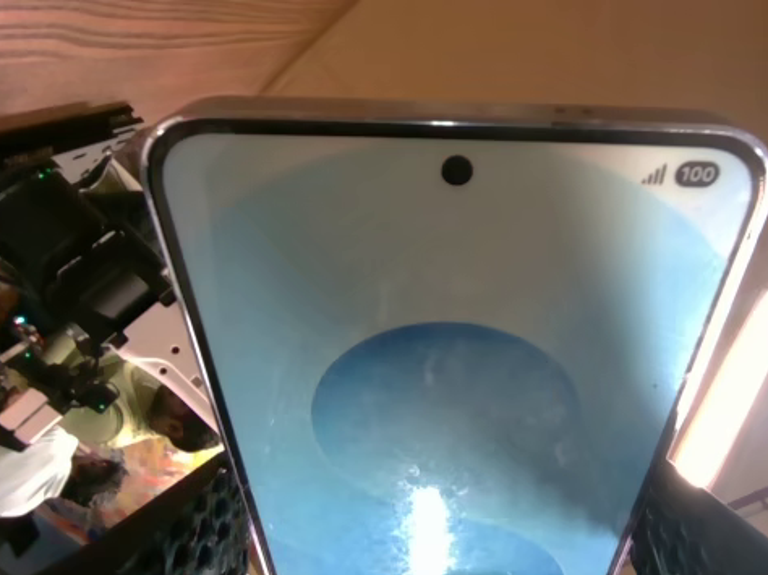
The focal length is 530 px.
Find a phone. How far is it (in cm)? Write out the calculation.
Location: (459, 266)
Edges: (193, 340), (713, 340)
Size in pixels = 713 - 193 = 520 px
Physical size ≈ 7.7 cm
Depth = focal length · physical size / size in pixels = 530 · 7.7 / 520 = 7.8 cm
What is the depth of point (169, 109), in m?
0.607
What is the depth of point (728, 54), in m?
0.773
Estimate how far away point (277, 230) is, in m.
0.070
